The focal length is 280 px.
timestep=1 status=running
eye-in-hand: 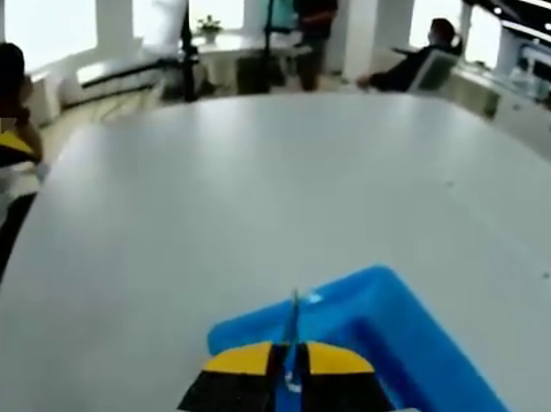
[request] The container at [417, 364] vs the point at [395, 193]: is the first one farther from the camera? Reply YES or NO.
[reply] NO
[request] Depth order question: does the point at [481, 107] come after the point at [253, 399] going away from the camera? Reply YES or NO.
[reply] YES
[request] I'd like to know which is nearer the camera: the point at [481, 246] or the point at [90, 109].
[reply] the point at [481, 246]
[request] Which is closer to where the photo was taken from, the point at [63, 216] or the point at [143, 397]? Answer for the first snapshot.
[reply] the point at [143, 397]
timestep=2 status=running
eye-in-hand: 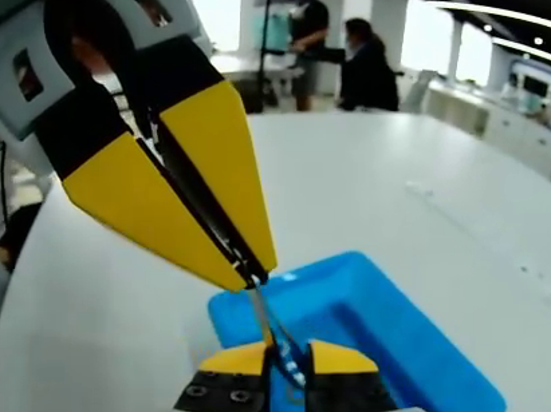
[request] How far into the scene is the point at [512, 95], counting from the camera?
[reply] approx. 120.9 inches
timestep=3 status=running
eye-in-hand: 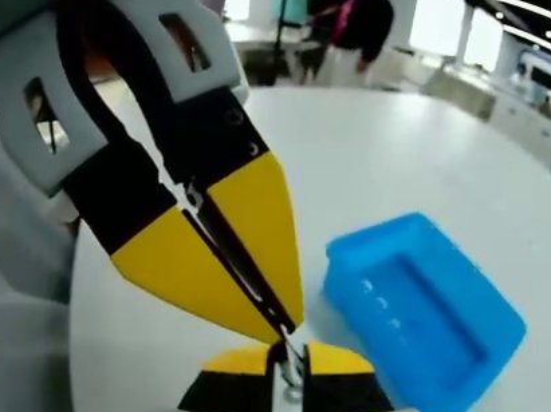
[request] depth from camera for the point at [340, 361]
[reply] approx. 3.3 inches
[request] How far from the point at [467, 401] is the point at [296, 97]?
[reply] approx. 28.0 inches
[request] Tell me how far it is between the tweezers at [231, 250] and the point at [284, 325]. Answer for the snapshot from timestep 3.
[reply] approx. 1.1 inches
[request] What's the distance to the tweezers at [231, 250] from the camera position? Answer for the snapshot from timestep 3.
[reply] approx. 2.9 inches
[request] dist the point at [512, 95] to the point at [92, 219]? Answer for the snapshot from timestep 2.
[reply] approx. 203.6 inches
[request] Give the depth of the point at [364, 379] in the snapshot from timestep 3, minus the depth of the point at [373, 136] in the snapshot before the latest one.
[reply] -22.8 inches
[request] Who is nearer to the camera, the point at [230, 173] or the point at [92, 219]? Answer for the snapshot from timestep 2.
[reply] the point at [230, 173]
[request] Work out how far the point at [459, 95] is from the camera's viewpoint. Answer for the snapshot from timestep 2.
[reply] approx. 90.4 inches
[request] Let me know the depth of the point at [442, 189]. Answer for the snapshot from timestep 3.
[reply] approx. 16.2 inches
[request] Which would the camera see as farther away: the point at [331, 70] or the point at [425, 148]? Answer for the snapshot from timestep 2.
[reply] the point at [331, 70]
